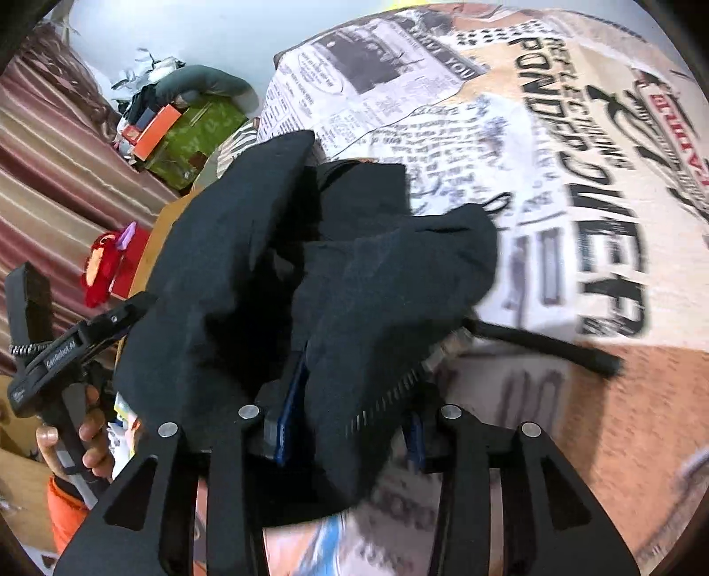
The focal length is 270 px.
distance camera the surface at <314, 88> 0.223 m.
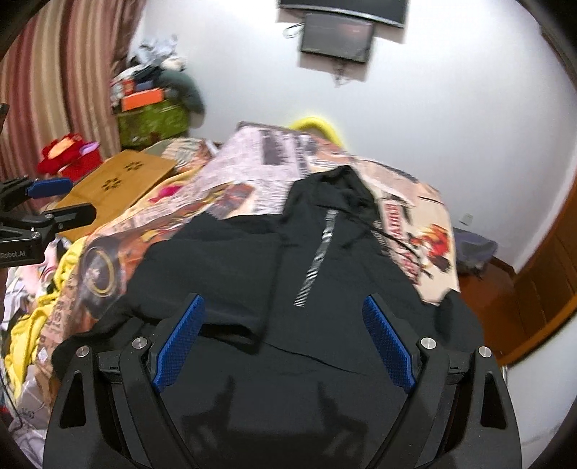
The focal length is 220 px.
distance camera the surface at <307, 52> 0.924 m.
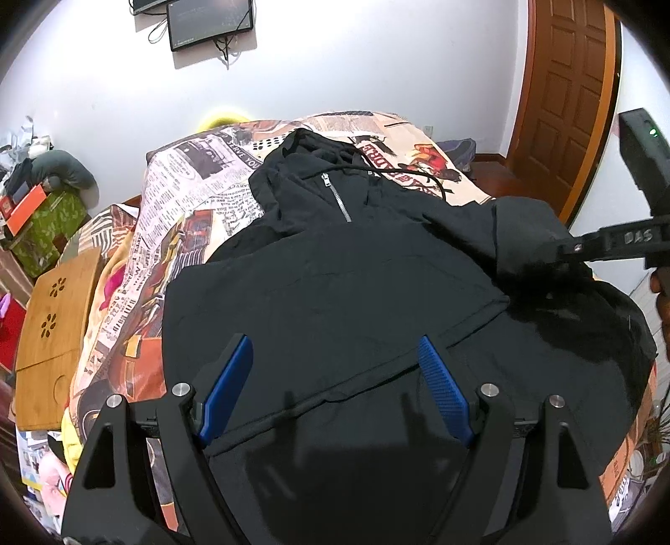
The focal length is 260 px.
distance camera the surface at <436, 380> 0.090 m.
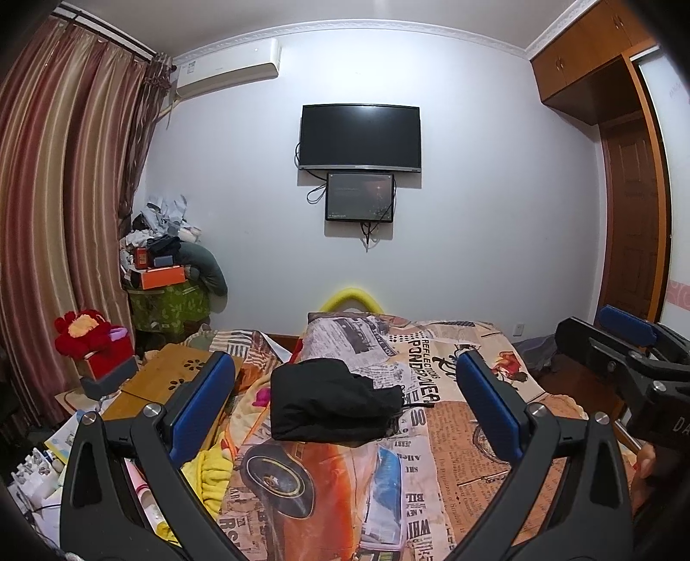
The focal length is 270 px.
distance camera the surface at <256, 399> 0.615 m.
